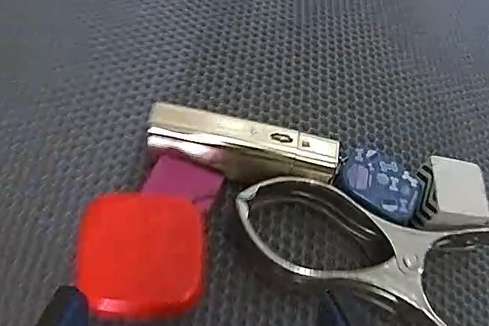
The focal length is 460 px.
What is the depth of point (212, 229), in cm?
21.0
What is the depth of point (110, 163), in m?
0.225
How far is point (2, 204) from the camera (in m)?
0.209
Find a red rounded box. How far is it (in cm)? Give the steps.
Location: (140, 246)
Edges: (76, 254), (205, 258)
Span in pixels = sqrt((205 - 76)^2 + (258 - 254)^2) = 129 px
Actual span: about 4.9 cm
Depth = focal length * actual span / span in pixels = 460 * 4.9 / 129 = 17.5 cm
